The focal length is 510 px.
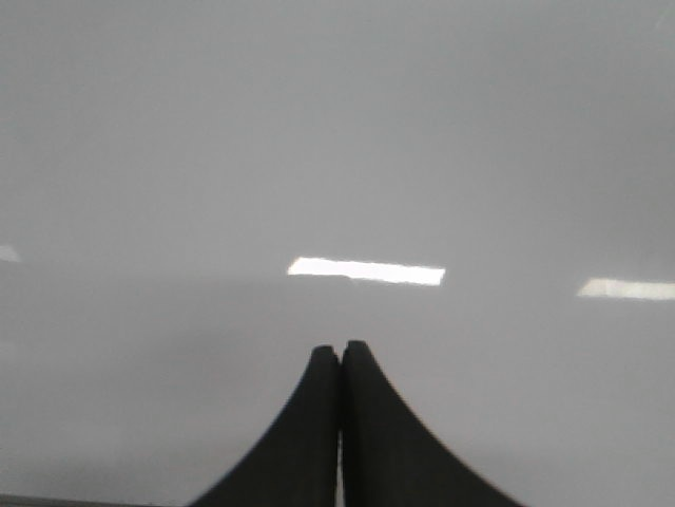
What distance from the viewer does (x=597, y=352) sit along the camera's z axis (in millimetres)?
215

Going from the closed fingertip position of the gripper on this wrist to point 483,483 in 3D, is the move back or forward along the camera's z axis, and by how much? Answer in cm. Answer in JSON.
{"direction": "back", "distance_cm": 5.2}

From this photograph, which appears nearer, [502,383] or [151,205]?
[151,205]

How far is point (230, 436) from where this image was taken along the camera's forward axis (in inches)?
7.79

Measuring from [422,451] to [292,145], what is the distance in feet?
0.47

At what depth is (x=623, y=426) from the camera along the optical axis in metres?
0.21

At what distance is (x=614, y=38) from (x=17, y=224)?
0.844ft

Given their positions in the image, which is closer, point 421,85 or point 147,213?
point 147,213

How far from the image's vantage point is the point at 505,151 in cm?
21.8

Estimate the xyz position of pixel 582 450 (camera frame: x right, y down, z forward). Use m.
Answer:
(0.097, 0.083, 0.209)

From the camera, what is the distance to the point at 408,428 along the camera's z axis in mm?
80

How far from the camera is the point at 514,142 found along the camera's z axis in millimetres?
219

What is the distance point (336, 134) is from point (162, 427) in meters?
0.13

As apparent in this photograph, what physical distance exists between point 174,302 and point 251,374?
0.130 ft

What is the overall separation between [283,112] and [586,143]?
131 millimetres

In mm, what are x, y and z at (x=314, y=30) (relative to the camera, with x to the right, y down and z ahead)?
(-10, -82, 201)

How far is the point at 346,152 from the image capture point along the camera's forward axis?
0.20 meters

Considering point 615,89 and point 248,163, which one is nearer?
point 248,163

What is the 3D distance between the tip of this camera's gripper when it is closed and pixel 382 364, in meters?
0.09

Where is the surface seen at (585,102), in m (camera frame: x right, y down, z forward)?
(0.107, -0.061, 0.227)

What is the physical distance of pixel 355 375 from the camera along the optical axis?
0.10m

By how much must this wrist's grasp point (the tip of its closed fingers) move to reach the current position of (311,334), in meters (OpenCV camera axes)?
(-0.012, 0.004, 0.083)

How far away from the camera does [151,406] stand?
0.636 feet

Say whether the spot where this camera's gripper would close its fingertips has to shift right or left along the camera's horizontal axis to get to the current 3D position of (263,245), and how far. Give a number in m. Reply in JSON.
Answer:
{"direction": "left", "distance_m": 0.030}
